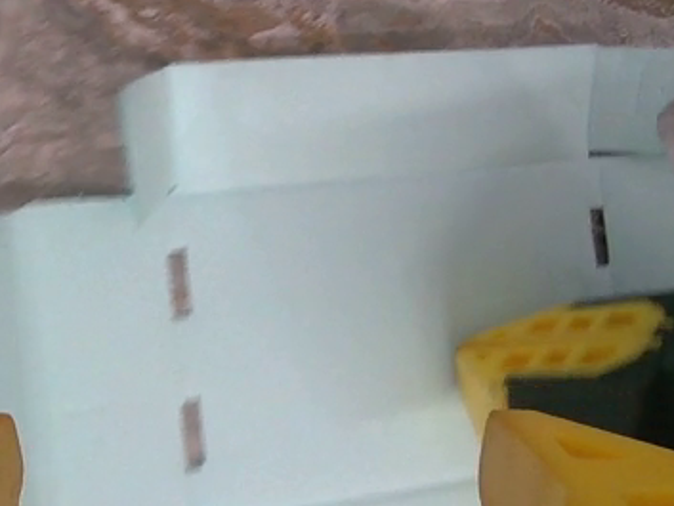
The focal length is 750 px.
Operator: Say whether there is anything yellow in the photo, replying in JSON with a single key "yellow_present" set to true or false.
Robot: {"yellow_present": true}
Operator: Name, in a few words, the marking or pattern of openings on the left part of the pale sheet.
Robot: two narrow rectangular slots
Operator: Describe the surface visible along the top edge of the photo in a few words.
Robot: mottled brown, stone-like surface
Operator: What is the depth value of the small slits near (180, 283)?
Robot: Maybe 0.226 meters.
